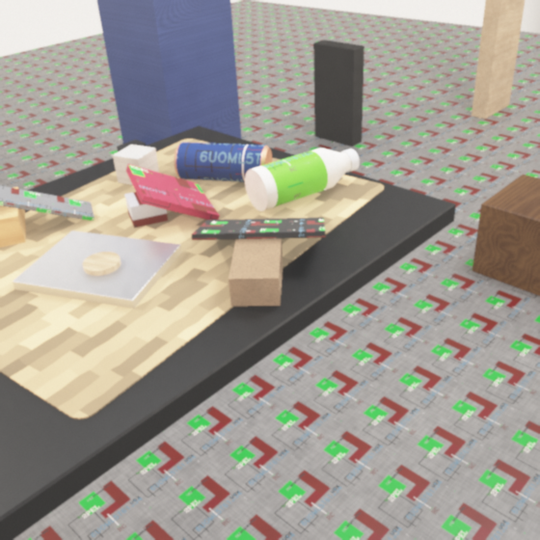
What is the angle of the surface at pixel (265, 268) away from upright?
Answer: 90°.
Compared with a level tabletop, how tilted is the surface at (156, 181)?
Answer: 28°.
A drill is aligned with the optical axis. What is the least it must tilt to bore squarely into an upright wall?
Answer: 32°.
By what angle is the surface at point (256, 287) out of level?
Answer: 90°.
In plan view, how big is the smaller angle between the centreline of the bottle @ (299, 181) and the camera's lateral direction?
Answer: 33°.
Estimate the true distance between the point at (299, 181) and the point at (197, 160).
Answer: 0.16 m.
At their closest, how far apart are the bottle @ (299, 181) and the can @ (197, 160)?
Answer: 0.02 m.
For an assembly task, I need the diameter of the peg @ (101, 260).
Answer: 0.04 m.
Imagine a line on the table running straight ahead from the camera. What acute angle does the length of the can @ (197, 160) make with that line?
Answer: 75°.
